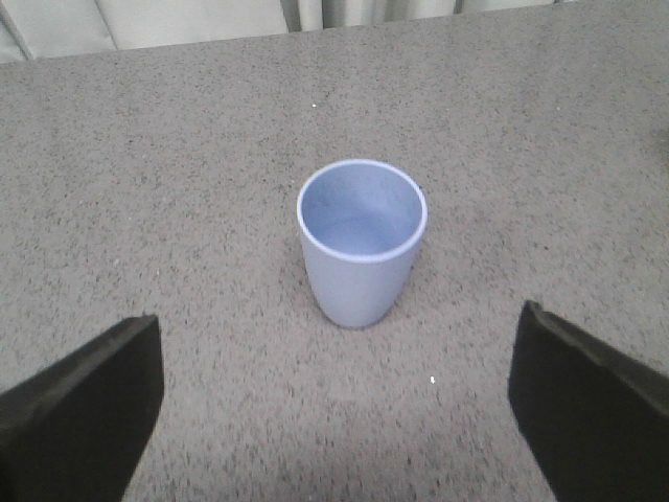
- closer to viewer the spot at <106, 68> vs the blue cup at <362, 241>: the blue cup at <362, 241>
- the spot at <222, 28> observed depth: 0.590 m
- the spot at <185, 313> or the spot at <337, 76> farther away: the spot at <337, 76>
